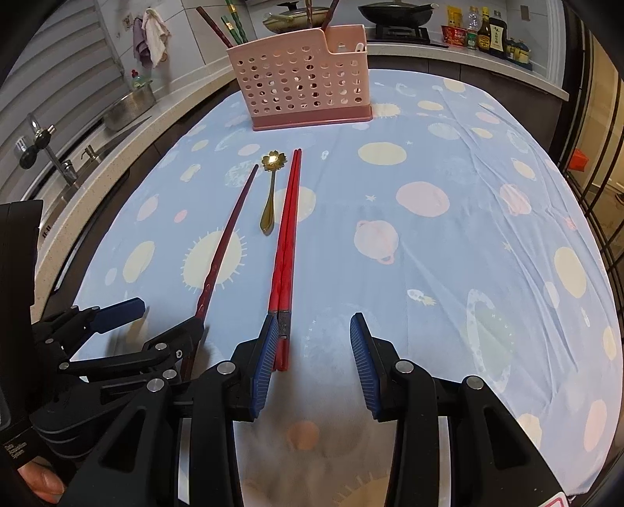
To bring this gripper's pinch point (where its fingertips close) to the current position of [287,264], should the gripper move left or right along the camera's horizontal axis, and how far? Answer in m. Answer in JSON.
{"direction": "left", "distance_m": 0.020}

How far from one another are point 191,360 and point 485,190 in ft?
0.978

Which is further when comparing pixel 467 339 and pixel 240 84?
pixel 240 84

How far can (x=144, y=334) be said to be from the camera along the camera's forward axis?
0.168 m

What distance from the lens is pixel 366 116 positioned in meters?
0.291

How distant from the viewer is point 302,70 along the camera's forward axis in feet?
0.776

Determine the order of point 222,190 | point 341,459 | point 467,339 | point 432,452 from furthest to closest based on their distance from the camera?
point 222,190 → point 467,339 → point 341,459 → point 432,452

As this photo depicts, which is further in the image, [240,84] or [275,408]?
[240,84]

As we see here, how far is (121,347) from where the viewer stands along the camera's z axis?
0.537ft

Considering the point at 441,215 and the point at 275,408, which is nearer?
the point at 275,408

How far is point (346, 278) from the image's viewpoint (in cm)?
16.7

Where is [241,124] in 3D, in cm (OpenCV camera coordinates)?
(-12.5, -23.9, 35.7)

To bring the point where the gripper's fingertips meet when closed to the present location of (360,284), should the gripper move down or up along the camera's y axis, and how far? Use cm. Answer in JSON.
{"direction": "up", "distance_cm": 2.1}

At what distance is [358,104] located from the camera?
276 millimetres

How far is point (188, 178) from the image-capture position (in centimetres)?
28.8

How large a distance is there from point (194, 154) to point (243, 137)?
8.7cm

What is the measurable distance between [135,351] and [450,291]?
0.258 meters

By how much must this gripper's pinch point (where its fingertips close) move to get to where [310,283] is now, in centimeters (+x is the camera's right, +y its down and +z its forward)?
(-0.3, -2.1, 4.0)

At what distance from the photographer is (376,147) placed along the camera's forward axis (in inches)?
9.82

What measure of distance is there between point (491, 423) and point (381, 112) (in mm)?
380

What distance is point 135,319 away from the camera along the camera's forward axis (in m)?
0.163

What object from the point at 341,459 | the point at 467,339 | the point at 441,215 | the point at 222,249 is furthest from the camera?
the point at 222,249

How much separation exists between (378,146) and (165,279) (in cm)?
26.5

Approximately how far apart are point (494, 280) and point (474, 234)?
4.3 cm

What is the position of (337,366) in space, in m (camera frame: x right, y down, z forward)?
(0.014, 0.062, 0.134)

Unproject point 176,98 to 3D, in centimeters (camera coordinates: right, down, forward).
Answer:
(-42.5, -50.5, 52.8)

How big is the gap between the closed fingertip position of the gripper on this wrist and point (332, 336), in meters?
0.022
